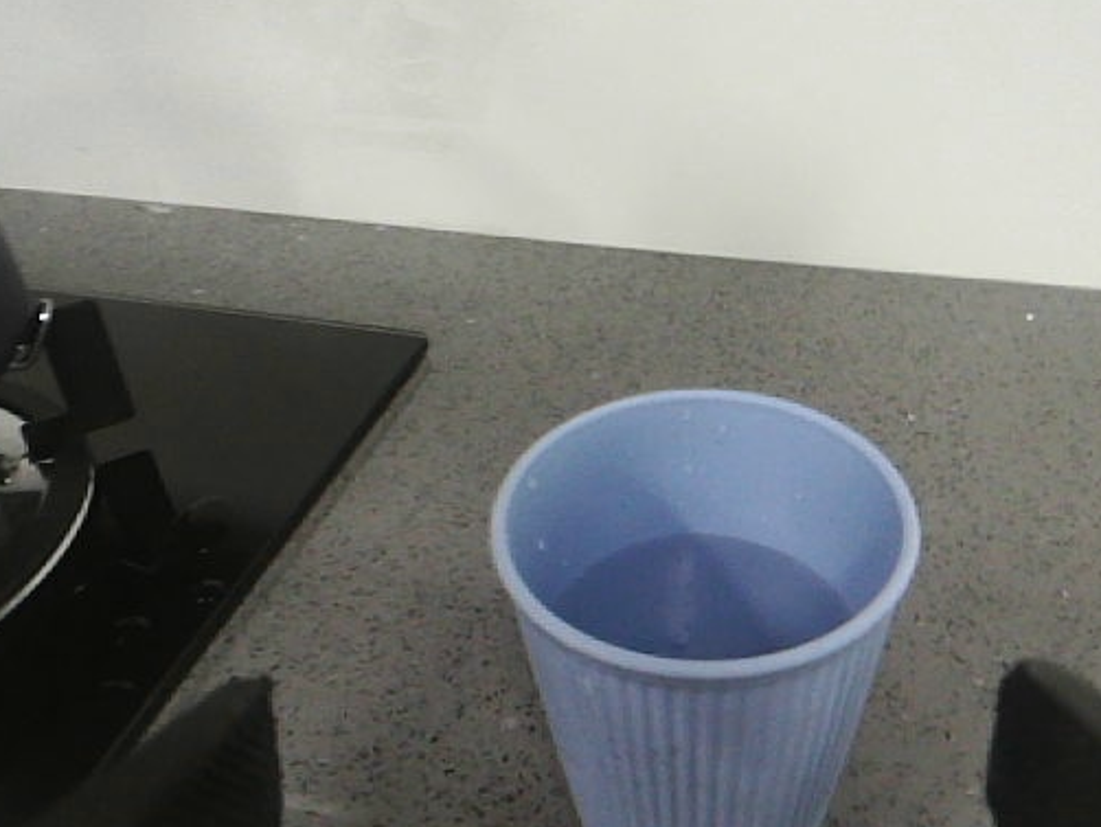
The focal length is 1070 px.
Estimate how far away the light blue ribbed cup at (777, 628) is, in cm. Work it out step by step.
True size: about 7.3 cm
Opposite edges: (545, 705), (907, 586)
Apparent size = sqrt((907 - 545)^2 + (705 - 586)^2) = 381 px
Depth = focal length * true size / apparent size = 1070 * 7.3 / 381 = 20.5 cm
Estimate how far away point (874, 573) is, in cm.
21.3
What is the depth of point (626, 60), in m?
0.475
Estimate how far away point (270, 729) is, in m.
0.110
